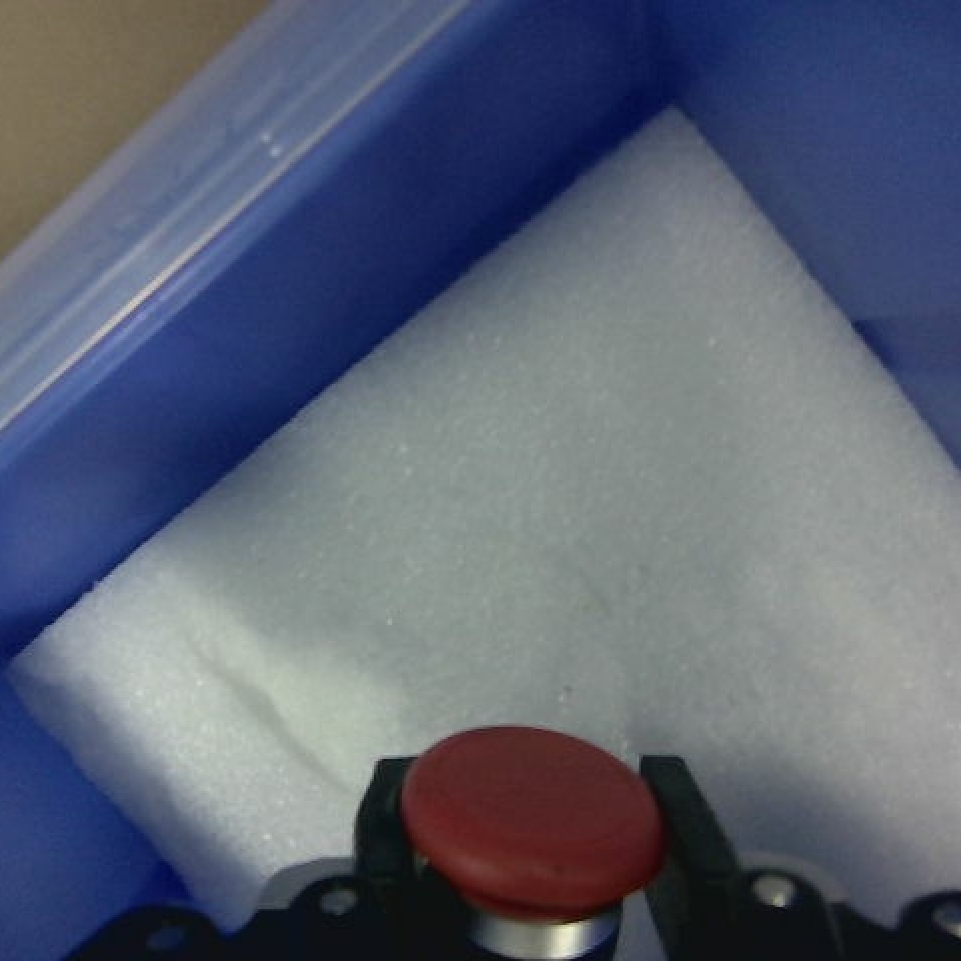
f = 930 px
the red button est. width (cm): 3.6
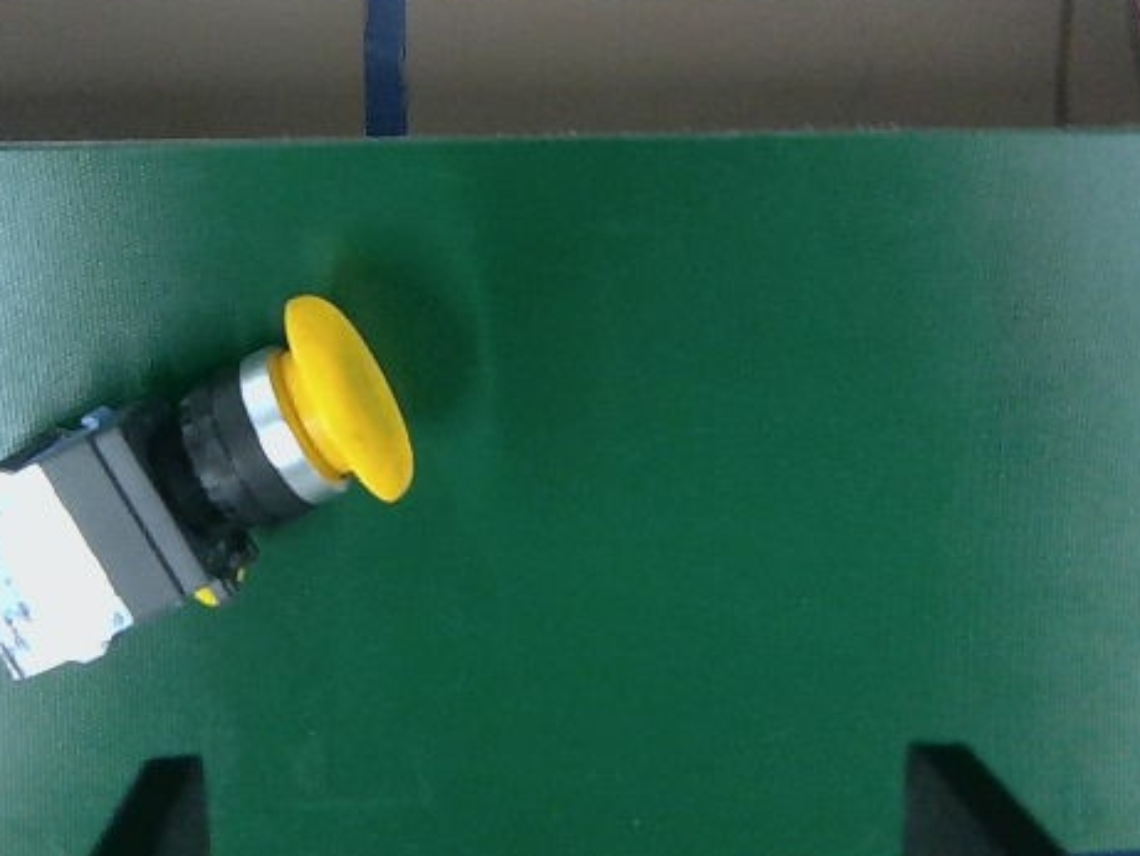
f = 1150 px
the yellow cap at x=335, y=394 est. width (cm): 1.7
